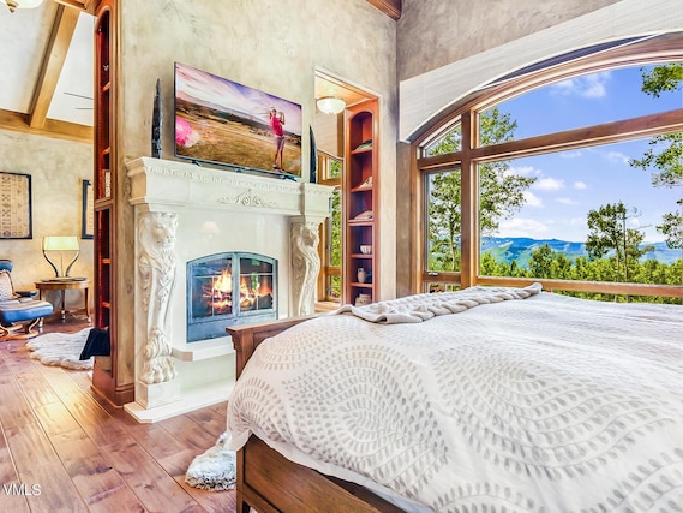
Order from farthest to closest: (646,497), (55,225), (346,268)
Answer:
(55,225) → (346,268) → (646,497)

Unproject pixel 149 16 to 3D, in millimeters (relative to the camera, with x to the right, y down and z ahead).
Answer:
(-1353, -1689, 2770)

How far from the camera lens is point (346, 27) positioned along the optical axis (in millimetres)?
4254

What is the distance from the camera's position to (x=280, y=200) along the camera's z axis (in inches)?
133

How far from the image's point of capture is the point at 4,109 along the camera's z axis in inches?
226

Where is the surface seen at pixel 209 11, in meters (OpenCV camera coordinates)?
(-1.04, -1.92, 3.10)

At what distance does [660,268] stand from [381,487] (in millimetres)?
3453

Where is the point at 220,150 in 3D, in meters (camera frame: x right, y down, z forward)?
(-0.94, -0.81, 3.04)

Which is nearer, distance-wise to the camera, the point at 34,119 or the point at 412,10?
the point at 412,10

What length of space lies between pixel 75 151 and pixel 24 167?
0.74 m

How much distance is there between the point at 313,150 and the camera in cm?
375

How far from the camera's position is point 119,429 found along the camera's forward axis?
2.36m

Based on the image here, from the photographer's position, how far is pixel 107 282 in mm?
3131

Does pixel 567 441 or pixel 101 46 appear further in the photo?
pixel 101 46

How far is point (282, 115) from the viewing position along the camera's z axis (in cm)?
344

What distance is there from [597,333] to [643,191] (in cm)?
278

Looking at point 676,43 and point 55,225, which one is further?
point 55,225

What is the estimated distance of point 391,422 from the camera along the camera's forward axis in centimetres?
100

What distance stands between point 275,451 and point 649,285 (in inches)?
136

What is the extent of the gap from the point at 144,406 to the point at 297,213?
188 centimetres

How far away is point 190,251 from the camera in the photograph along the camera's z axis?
2.97m

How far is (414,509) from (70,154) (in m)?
7.42

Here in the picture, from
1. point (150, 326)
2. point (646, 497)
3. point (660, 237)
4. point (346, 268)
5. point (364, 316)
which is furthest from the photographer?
point (346, 268)
